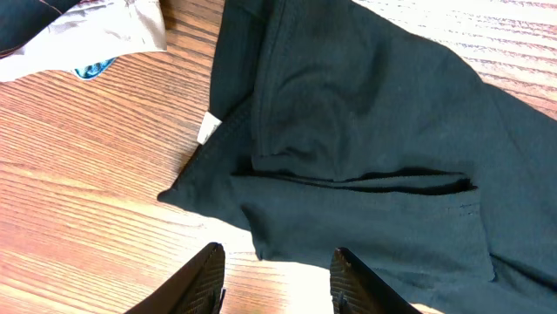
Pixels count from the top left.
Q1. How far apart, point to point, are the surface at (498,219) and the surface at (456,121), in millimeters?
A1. Roughly 90 mm.

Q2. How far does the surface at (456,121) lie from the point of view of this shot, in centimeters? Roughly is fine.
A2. Looks like 18 cm.

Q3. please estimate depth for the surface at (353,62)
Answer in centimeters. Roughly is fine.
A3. Somewhere near 17 cm.

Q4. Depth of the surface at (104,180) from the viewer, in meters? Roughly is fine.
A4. Somewhere near 0.24 m.

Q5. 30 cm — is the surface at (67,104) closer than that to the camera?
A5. yes

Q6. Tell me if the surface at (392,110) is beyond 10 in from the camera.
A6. no

